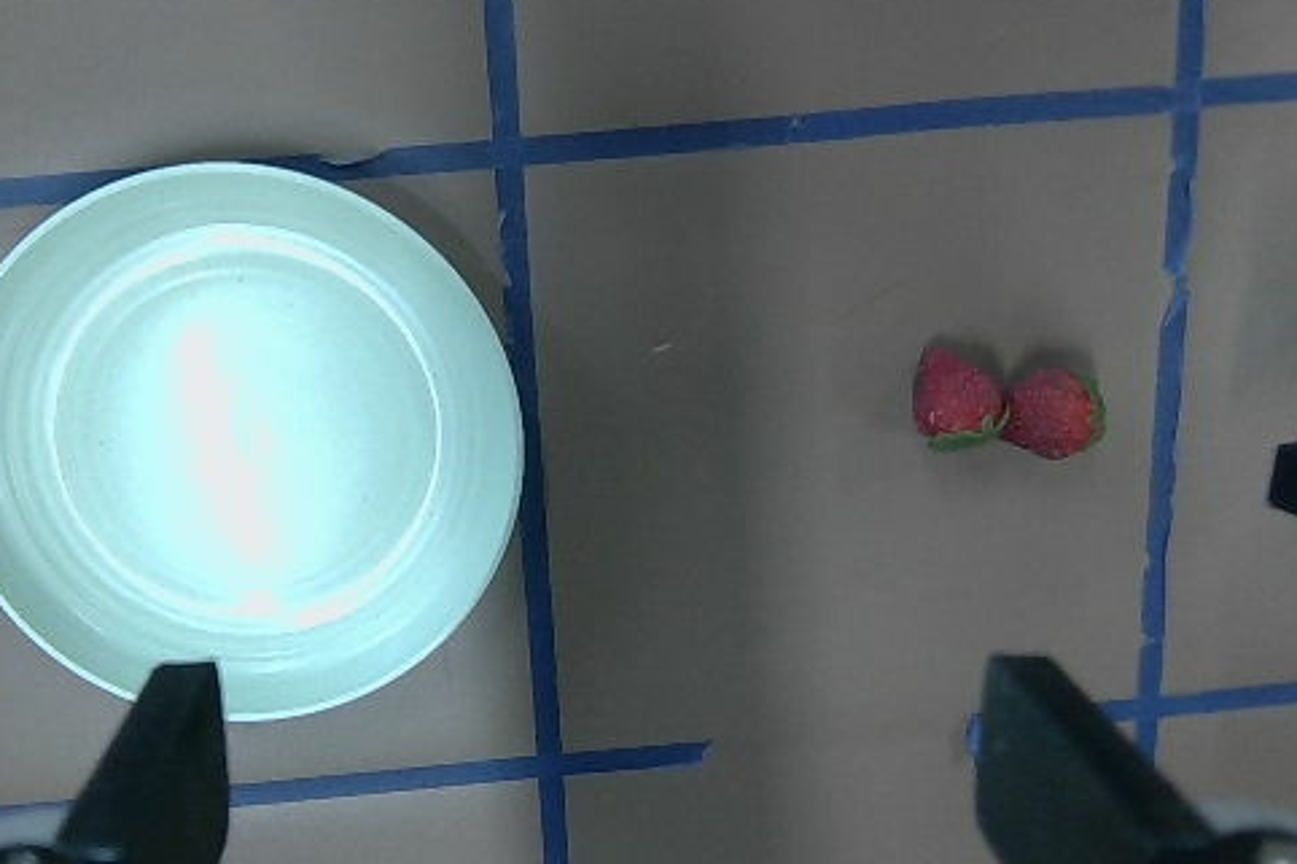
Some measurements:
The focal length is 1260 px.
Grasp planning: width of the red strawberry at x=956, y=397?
3.1cm
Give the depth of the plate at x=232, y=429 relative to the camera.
44.6cm
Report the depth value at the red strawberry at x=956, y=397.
43.7cm
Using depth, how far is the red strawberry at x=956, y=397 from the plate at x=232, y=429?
25.4cm
